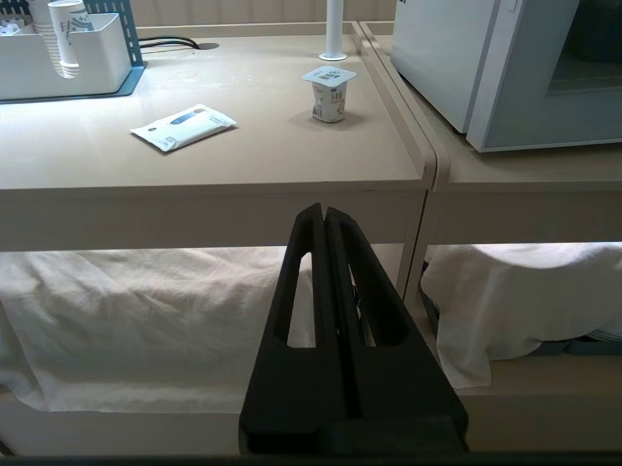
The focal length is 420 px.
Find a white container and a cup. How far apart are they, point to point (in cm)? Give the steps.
White container: at (26, 78), depth: about 69.8 cm
Cup: at (328, 78), depth: about 59.1 cm
Offset in the image plane: about 49.4 cm
Depth offset = 69.8 - 59.1 = 10.7 cm
Distance = sqrt(offset in the image plane^2 + depth offset^2) = sqrt(49.4^2 + 10.7^2) = 50.5 cm
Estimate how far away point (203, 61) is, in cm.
87.0
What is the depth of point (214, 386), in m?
0.833
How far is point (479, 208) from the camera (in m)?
0.513
